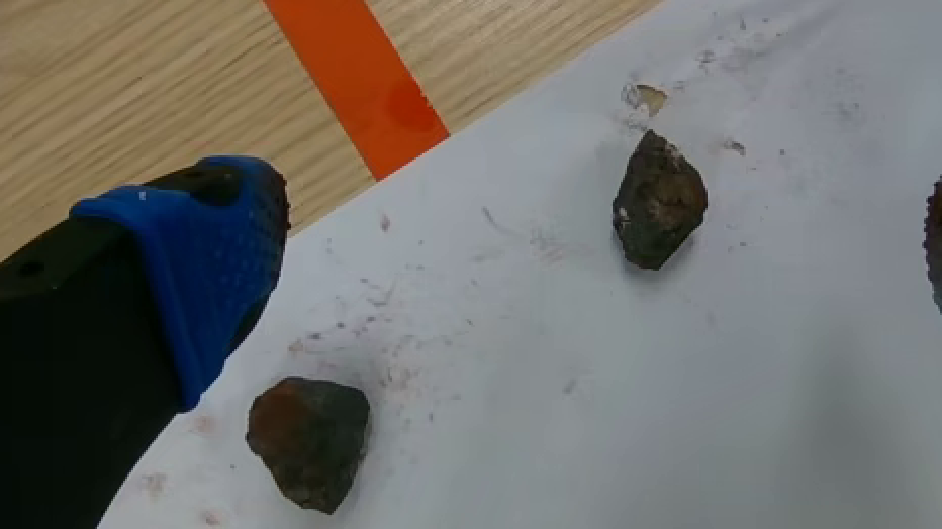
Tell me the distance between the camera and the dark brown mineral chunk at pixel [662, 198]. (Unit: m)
Approximately 0.163 m
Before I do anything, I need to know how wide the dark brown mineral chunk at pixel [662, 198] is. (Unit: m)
Approximately 0.022 m
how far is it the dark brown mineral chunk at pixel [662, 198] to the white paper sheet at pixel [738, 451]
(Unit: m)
Approximately 0.064 m
